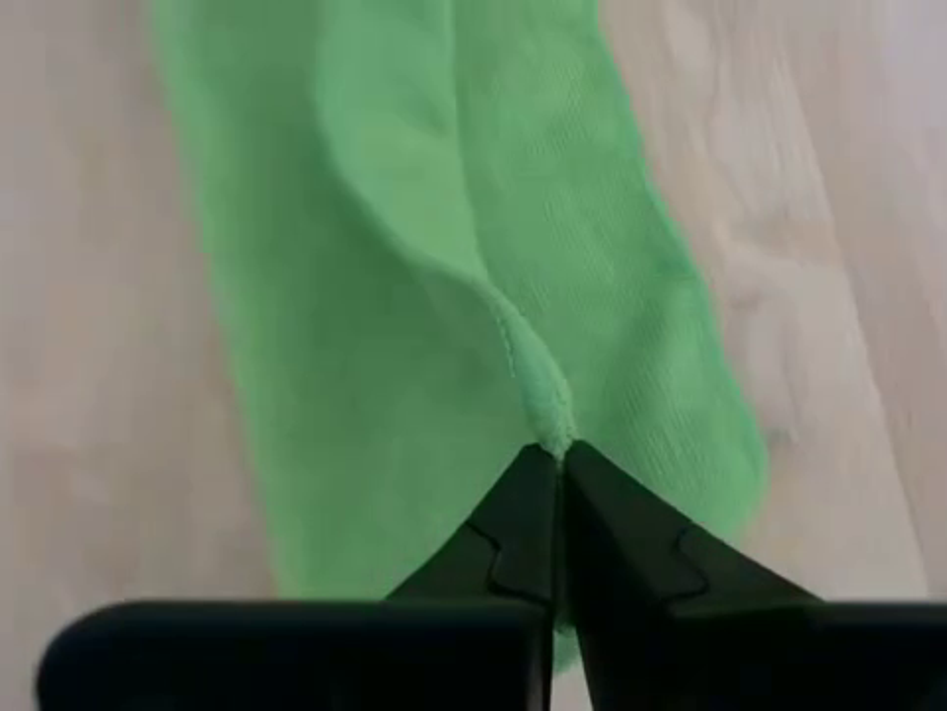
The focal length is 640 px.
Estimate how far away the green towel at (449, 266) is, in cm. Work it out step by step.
Actual size ~ 15.3 cm
Endpoints: (222, 317), (666, 218)
Size in pixels = sqrt((666 - 222)**2 + (317 - 218)**2) = 455 px
Distance from the camera = focal length * actual size / size in pixels = 640 * 15.3 / 455 = 21.5 cm
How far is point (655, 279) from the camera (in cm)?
22.0
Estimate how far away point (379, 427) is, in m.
0.199
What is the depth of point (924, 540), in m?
0.220
